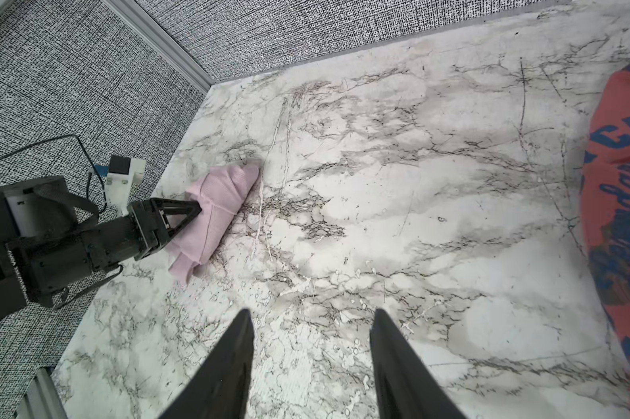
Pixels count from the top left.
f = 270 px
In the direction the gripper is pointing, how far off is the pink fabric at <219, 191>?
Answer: 12.7 inches.
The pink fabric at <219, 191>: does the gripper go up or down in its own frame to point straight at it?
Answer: Down.
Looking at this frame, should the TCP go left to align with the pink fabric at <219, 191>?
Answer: Yes.
